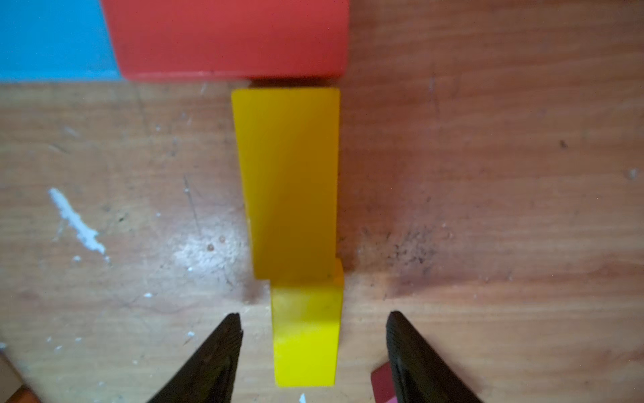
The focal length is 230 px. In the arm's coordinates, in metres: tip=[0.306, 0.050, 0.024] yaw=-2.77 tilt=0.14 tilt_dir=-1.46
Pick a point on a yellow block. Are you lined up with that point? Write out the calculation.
Yellow block: pixel (307, 305)
Spot straight below the gripper: (317, 325)
Error right in the image ~ -0.004 m
Error up in the image ~ 0.012 m
Image right, in the arm's axes = (cos(yaw), sin(yaw)) = (cos(-2.77), sin(-2.77)) = (-0.932, -0.363)
Image up, in the arm's axes = (-sin(yaw), cos(yaw)) = (0.363, -0.932)
Move = error right * image right + error up * image up = -0.004 * (-0.932, -0.363) + 0.012 * (0.363, -0.932) = (0.008, -0.010) m
Goal = tip + move = (0.306, 0.050) + (0.008, -0.010) = (0.314, 0.040) m
Distance to move = sqrt(0.008**2 + (-0.010)**2) = 0.013 m
Lined up (within 0.02 m)? 0.013 < 0.02, so yes
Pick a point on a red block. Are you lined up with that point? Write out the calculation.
Red block: pixel (198, 39)
Spot straight below the gripper: (317, 325)
Error right in the image ~ -0.033 m
Error up in the image ~ 0.095 m
Image right, in the arm's axes = (cos(yaw), sin(yaw)) = (cos(-2.77), sin(-2.77)) = (-0.932, -0.363)
Image up, in the arm's axes = (-sin(yaw), cos(yaw)) = (0.363, -0.932)
Move = error right * image right + error up * image up = -0.033 * (-0.932, -0.363) + 0.095 * (0.363, -0.932) = (0.065, -0.077) m
Goal = tip + move = (0.306, 0.050) + (0.065, -0.077) = (0.371, -0.027) m
Distance to move = sqrt(0.065**2 + (-0.077)**2) = 0.101 m
Lined up (within 0.02 m)? 0.101 >= 0.02, so no
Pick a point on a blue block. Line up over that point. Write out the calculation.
Blue block: pixel (54, 38)
Spot straight below the gripper: (317, 325)
Error right in the image ~ -0.070 m
Error up in the image ~ 0.096 m
Image right, in the arm's axes = (cos(yaw), sin(yaw)) = (cos(-2.77), sin(-2.77)) = (-0.932, -0.363)
Image up, in the arm's axes = (-sin(yaw), cos(yaw)) = (0.363, -0.932)
Move = error right * image right + error up * image up = -0.070 * (-0.932, -0.363) + 0.096 * (0.363, -0.932) = (0.100, -0.064) m
Goal = tip + move = (0.306, 0.050) + (0.100, -0.064) = (0.406, -0.014) m
Distance to move = sqrt(0.100**2 + (-0.064)**2) = 0.119 m
Lined up before moving (within 0.02 m)? 0.119 >= 0.02, so no
